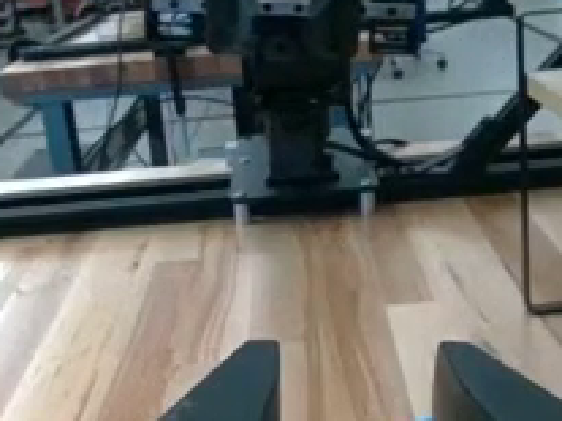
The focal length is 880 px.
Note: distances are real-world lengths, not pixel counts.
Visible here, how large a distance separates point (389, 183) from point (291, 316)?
0.765ft

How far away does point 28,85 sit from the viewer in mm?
1741

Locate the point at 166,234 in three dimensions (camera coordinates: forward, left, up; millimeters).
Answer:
(745, 96, -21)

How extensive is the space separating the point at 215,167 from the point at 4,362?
1.191ft

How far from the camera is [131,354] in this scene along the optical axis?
21.33 inches

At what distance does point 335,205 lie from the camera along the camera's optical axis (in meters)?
0.76

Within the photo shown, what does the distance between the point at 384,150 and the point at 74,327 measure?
0.35 m

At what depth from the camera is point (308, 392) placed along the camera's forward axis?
1.570 ft

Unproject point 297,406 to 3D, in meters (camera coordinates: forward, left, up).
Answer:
(0.468, -0.009, -0.105)

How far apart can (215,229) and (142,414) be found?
0.952 feet

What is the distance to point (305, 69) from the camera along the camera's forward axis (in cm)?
72.4

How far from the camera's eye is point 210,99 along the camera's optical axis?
182.5cm

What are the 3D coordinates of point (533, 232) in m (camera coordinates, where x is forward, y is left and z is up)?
(0.671, -0.193, -0.017)

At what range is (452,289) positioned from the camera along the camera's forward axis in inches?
23.15

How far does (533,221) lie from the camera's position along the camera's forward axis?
2.264 feet

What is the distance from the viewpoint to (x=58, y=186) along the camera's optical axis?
2.790 ft
